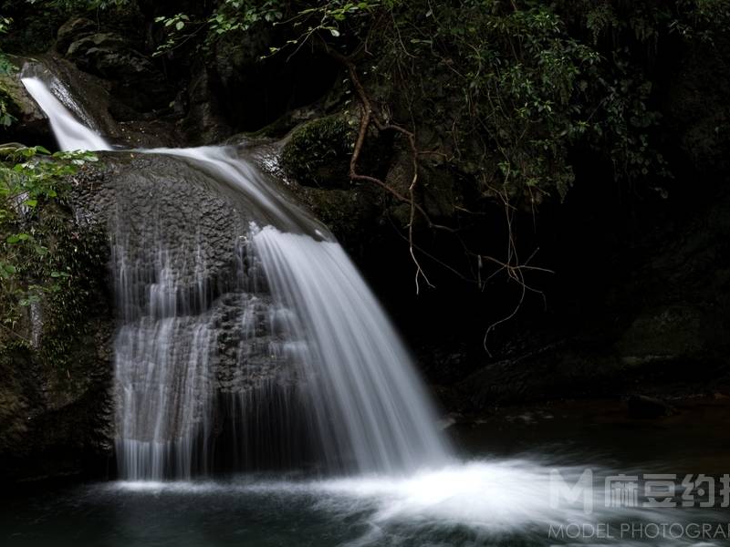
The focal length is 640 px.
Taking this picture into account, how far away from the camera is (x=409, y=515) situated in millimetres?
4292

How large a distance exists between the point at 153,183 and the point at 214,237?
781 mm

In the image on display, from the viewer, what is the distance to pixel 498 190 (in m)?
6.29

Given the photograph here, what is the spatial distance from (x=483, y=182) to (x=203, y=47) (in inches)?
146

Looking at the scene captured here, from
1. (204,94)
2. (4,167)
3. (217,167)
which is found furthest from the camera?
(204,94)

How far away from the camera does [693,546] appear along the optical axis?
3.78m

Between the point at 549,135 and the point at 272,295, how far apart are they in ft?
11.2

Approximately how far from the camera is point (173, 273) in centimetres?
503

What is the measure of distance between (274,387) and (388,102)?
3288 millimetres

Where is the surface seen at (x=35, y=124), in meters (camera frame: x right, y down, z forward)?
(-3.79, -1.71, 7.31)

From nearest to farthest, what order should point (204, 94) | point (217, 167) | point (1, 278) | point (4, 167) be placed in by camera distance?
point (4, 167) < point (1, 278) < point (217, 167) < point (204, 94)

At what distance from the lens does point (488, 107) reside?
658cm

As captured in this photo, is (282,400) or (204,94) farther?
(204,94)

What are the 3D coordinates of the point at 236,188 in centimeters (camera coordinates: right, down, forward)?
(-117, -78, 586)

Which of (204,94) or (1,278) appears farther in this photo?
(204,94)

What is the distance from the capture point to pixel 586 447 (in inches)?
222

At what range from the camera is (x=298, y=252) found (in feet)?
17.7

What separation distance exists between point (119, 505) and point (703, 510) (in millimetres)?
3871

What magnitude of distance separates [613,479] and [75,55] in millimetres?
8766

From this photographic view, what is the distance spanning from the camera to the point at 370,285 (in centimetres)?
673

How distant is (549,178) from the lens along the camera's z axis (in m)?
6.47

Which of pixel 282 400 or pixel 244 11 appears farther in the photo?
pixel 244 11

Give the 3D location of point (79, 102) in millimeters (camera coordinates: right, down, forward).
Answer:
(-3733, -2240, 8352)
